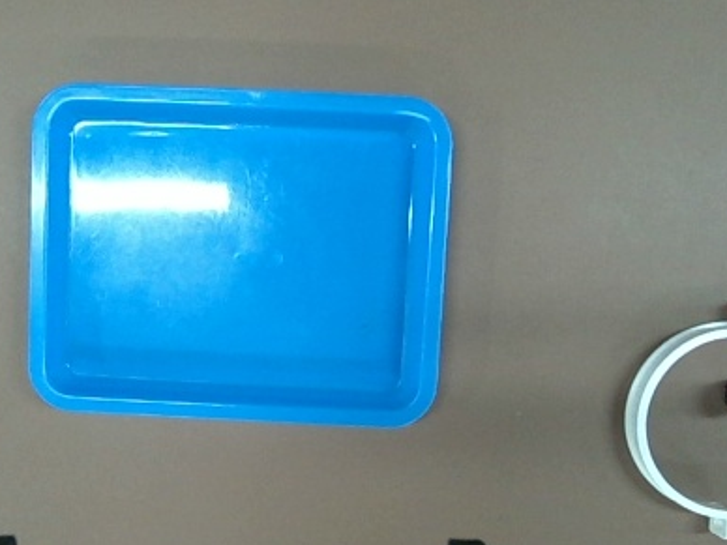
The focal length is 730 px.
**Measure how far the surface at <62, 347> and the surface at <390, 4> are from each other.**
39.3 cm

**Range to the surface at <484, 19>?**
61.5 cm

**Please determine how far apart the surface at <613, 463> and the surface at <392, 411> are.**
20.3 cm

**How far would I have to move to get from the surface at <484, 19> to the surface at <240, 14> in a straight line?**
19.9 cm

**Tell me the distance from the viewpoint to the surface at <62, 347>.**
58.6 cm

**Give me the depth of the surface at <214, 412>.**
57.7 cm

